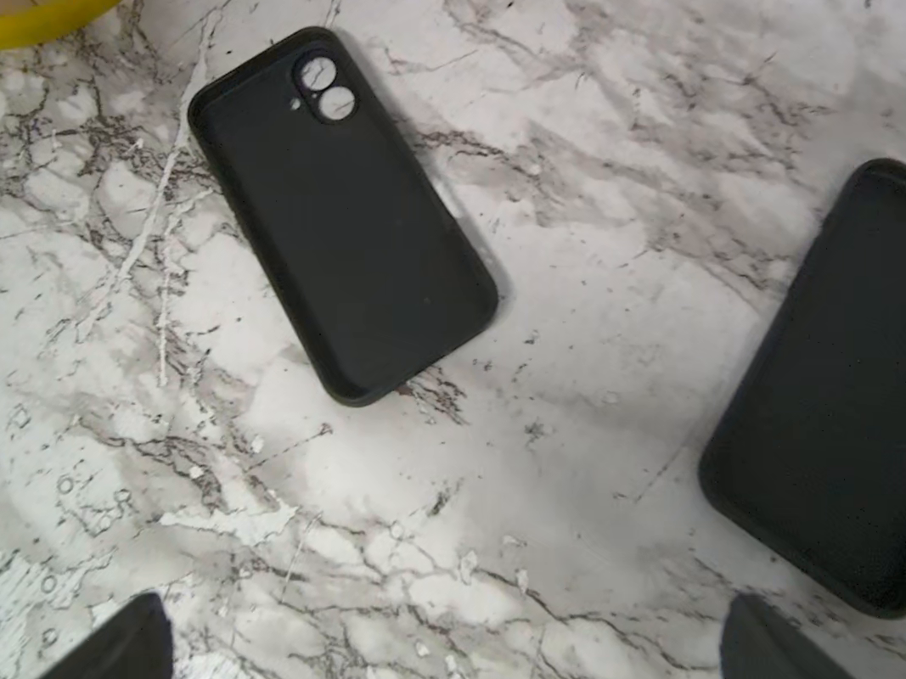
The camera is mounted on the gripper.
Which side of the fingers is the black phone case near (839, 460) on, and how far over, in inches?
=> Probably 5.3 inches to the right.
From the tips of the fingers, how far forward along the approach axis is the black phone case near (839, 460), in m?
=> 0.089 metres more.
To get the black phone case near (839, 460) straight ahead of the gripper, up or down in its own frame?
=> Shift down.
